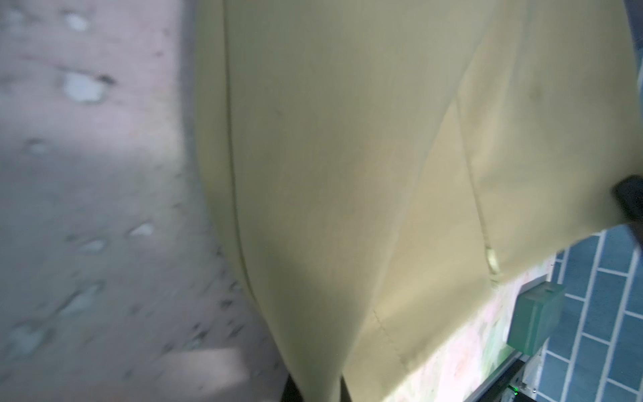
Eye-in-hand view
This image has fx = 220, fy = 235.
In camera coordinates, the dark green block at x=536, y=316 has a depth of 282mm.
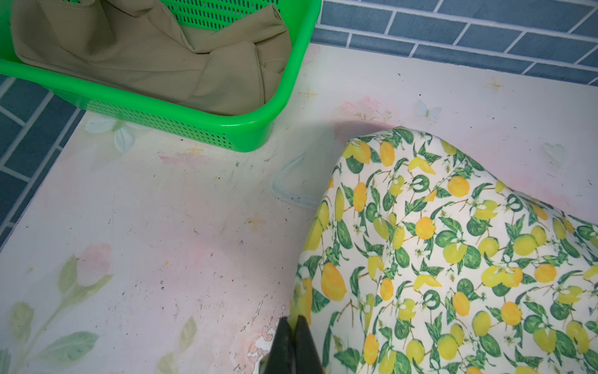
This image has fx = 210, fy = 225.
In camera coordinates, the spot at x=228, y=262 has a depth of 247mm.
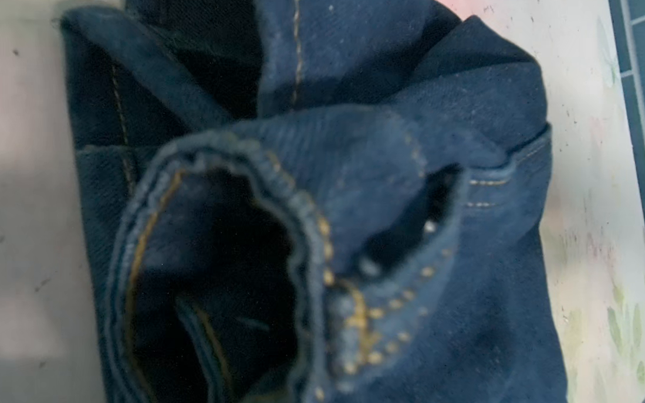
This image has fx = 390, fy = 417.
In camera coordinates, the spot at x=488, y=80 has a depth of 155mm.
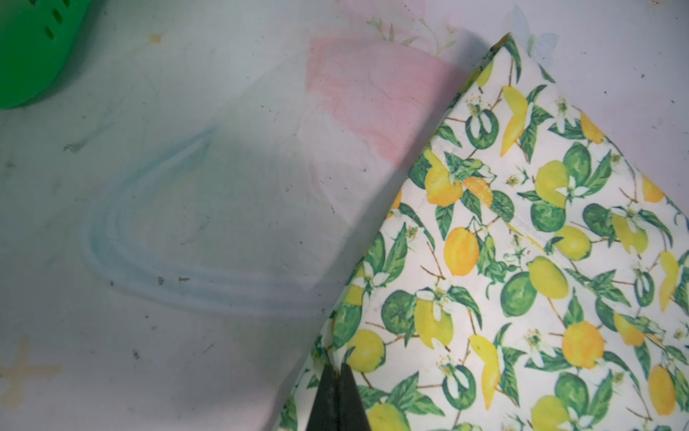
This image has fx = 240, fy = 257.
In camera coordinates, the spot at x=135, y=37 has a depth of 111mm.
